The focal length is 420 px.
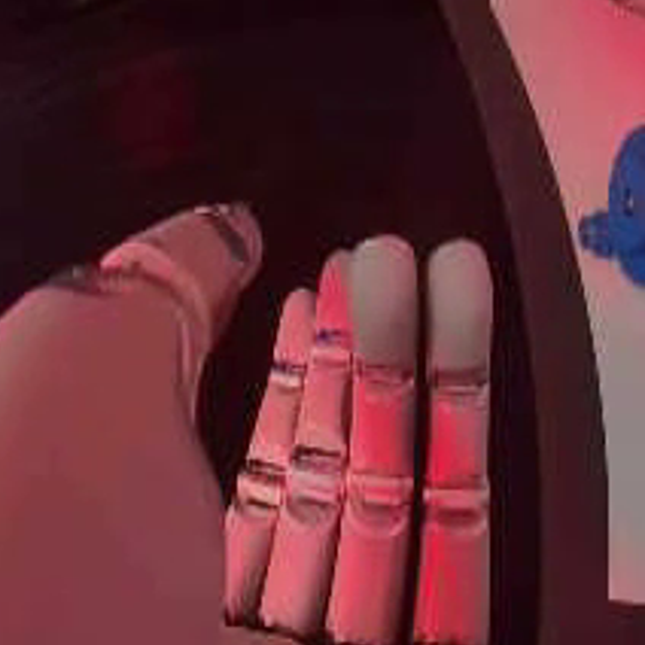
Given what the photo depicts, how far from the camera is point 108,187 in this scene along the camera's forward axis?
0.836 m

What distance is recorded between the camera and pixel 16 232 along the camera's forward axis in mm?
816

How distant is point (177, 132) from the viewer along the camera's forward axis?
2.870ft

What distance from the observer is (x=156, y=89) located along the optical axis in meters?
0.936

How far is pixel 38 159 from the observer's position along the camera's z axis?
2.950ft

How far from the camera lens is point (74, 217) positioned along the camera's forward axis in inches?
32.07

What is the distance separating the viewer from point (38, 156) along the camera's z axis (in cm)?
90.4

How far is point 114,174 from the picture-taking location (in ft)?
2.780
